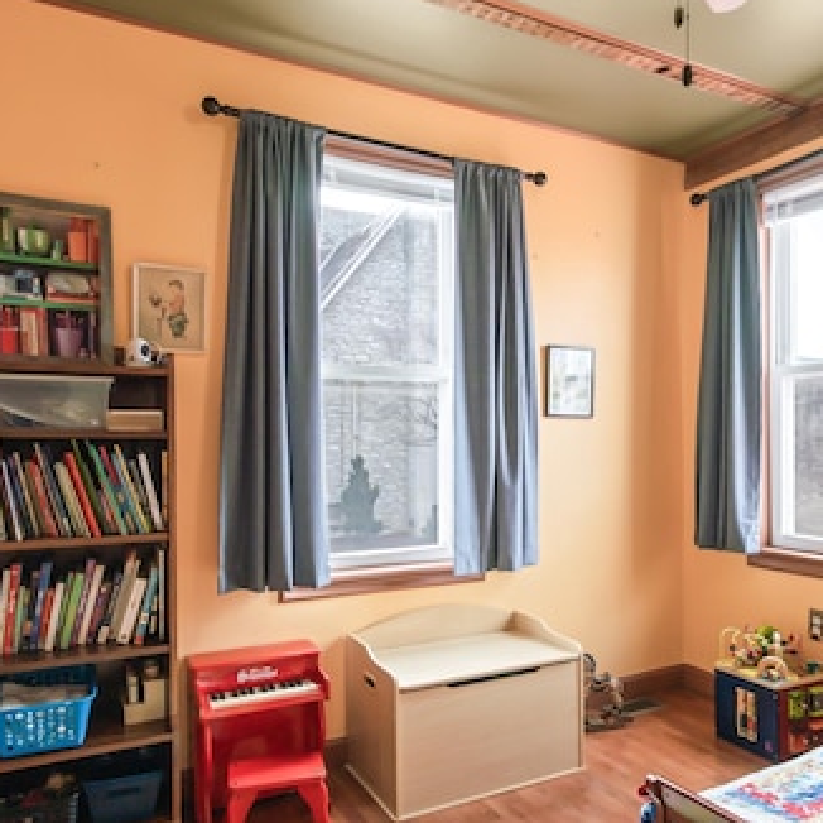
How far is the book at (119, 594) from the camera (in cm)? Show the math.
Edge pixels: (134, 553), (104, 643)
Real span ≈ 29.5 cm
Apparent span = √((134 − 104)² + (643 − 553)²) = 95 px
Focal length ≈ 740 px
Depth = focal length × real span / apparent span = 740 × 29.5 / 95 = 229.8 cm
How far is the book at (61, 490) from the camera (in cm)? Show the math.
Edge pixels: (40, 442), (63, 536)
Real span ≈ 29.2 cm
Apparent span = √((63 − 40)² + (536 − 442)²) = 97 px
Depth = focal length × real span / apparent span = 740 × 29.2 / 97 = 222.8 cm
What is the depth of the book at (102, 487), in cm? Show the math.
Edge pixels: (87, 442), (121, 534)
Real span ≈ 30.6 cm
Apparent span = √((121 − 87)² + (534 − 442)²) = 98 px
Depth = focal length × real span / apparent span = 740 × 30.6 / 98 = 231.1 cm
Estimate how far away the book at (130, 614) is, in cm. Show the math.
Edge pixels: (136, 577), (121, 644)
Real span ≈ 21.6 cm
Apparent span = √((136 − 121)² + (644 − 577)²) = 69 px
Depth = focal length × real span / apparent span = 740 × 21.6 / 69 = 231.7 cm
